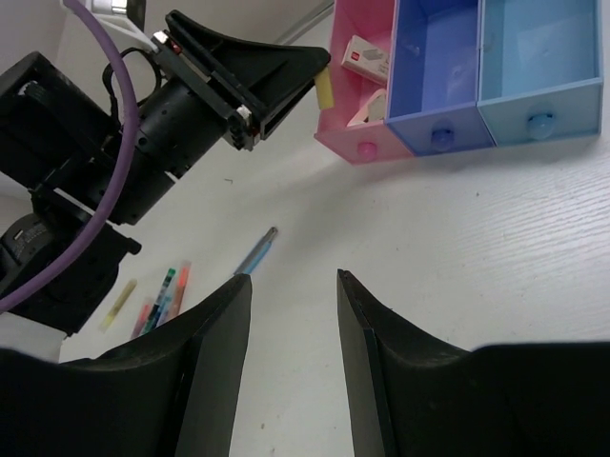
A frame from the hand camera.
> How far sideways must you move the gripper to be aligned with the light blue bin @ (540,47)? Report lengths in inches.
Right by 8.3 in.
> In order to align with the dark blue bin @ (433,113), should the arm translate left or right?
Right.
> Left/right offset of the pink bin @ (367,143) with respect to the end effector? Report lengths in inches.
Right by 2.5 in.
